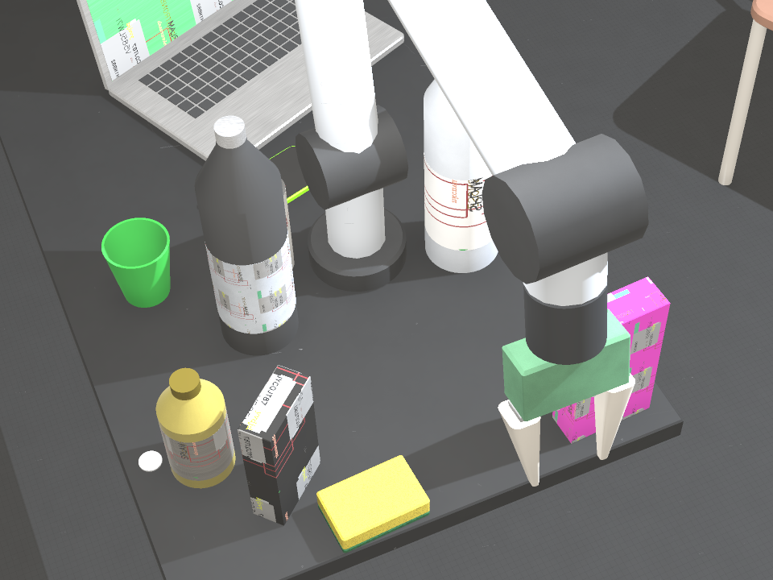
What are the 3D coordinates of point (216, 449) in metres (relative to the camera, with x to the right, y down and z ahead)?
(-0.173, 0.162, 1.432)

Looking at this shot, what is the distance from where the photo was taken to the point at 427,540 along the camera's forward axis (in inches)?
95.95

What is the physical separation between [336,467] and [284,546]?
0.346ft

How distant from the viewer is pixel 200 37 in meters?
1.915

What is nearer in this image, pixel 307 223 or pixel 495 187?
pixel 495 187

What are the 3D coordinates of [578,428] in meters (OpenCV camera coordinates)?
(0.201, 0.145, 1.478)

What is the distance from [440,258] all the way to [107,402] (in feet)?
1.355

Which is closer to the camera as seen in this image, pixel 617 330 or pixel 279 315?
pixel 617 330

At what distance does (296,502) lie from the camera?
4.770 feet

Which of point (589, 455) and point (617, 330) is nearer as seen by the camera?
point (617, 330)

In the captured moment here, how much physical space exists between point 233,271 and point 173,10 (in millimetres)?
552

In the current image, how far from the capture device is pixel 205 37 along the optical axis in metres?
1.913

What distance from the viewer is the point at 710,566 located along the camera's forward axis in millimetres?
2390

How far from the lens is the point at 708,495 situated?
2480 millimetres

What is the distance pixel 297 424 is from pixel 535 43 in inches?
80.92

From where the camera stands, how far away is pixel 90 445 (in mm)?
2582

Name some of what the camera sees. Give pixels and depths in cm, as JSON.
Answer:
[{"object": "sponge", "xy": [373, 503], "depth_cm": 142.3}, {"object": "laptop", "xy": [209, 63], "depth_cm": 187.9}]

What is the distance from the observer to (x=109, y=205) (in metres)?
1.735
